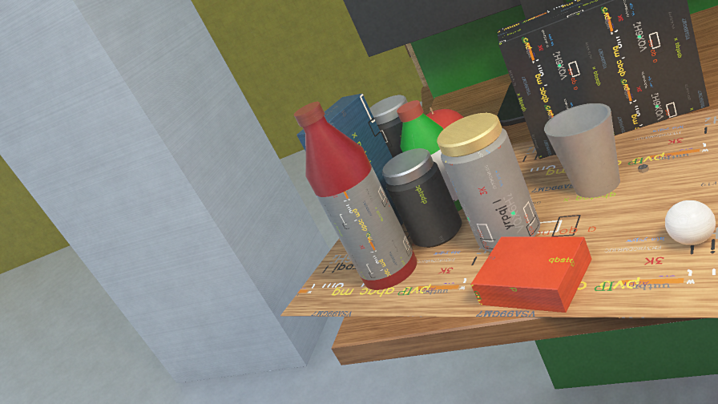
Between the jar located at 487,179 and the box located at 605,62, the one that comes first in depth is the jar.
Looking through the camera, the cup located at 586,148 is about 64.6 cm away.
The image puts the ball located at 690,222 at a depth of 53.3 cm.
